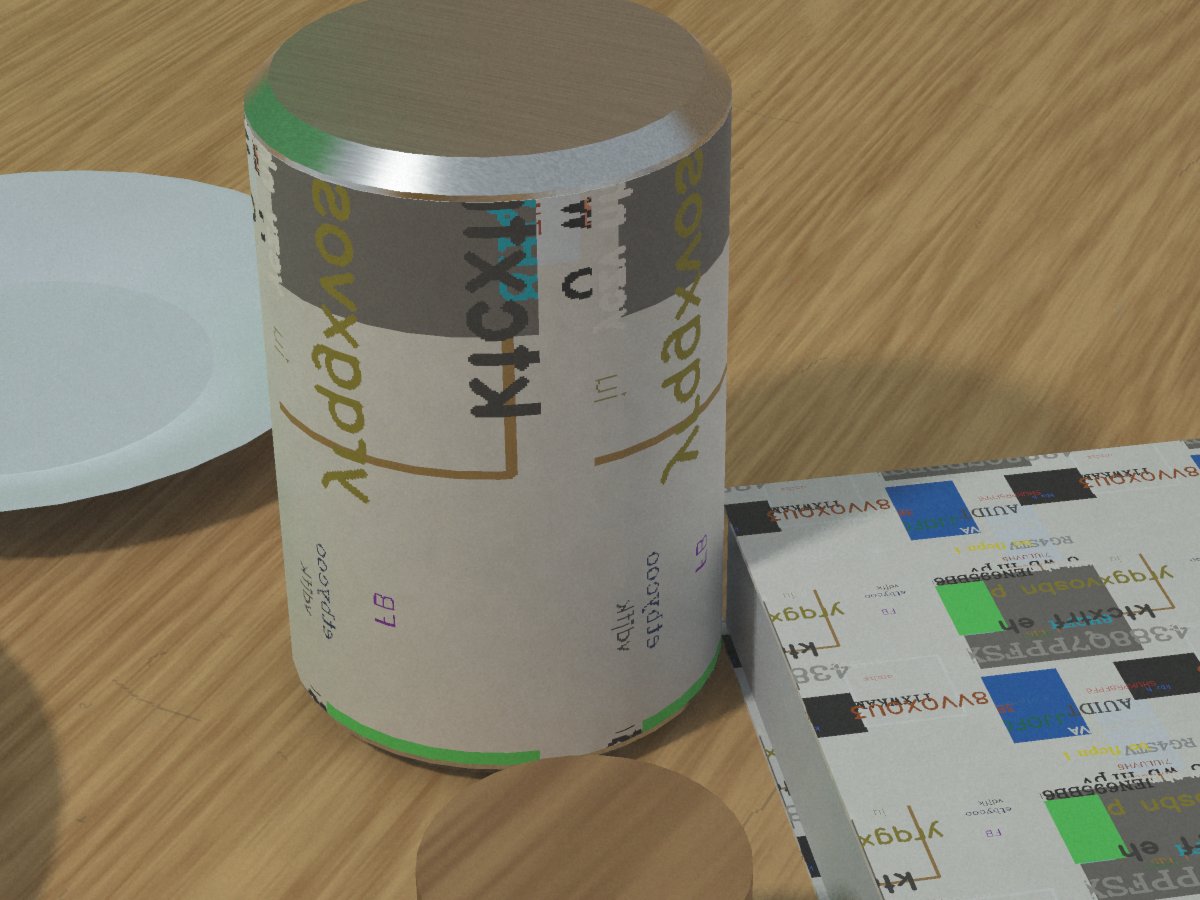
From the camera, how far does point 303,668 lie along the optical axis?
0.43 meters

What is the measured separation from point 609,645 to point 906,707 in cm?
4.9

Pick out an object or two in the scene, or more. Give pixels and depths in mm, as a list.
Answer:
- can (496, 368): 371 mm

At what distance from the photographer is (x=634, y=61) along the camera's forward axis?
387 millimetres

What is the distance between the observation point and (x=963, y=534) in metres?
0.42

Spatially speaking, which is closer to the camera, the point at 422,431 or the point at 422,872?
the point at 422,872

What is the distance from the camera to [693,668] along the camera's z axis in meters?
0.42

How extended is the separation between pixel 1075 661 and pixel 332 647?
11.8 centimetres

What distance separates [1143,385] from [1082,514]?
99mm

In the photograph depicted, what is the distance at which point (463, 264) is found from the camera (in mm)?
363

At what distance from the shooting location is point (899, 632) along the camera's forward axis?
15.76 inches

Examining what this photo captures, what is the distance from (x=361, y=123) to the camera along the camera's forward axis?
368 mm

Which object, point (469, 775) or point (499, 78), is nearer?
point (499, 78)

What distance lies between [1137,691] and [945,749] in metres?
0.03

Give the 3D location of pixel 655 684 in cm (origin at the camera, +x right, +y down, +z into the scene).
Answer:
(0.9, 3.8, 41.4)

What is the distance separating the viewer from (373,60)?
388 mm

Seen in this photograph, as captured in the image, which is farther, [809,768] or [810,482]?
[810,482]

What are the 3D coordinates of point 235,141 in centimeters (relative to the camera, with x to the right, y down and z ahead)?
(-8.9, -7.5, 62.4)
